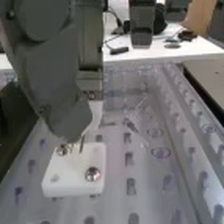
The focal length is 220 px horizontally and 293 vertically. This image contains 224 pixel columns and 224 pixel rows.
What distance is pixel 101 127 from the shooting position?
0.205m

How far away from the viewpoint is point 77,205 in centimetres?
13.4

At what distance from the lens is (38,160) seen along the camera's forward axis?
0.172m

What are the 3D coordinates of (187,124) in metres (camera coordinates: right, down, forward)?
(0.070, 0.009, 0.195)

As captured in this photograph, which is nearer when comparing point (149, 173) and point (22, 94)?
point (149, 173)

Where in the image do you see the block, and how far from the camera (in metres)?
[65, 185], 0.138 metres

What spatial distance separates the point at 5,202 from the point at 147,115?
0.438ft

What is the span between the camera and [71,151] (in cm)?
16.4

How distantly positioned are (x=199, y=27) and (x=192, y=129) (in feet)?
8.299

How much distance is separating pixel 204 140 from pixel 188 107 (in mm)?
52

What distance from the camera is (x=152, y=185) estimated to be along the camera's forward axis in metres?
0.142

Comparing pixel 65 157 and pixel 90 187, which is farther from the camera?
pixel 65 157

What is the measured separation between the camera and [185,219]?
0.390 feet

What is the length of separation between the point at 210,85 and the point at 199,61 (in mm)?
90

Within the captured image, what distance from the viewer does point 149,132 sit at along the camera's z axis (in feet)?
0.629

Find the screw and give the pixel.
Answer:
(93, 174)

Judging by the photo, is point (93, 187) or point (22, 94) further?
point (22, 94)

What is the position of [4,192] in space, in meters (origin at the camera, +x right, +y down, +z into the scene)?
(-0.071, 0.039, 0.149)

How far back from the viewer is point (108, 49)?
2.505 ft
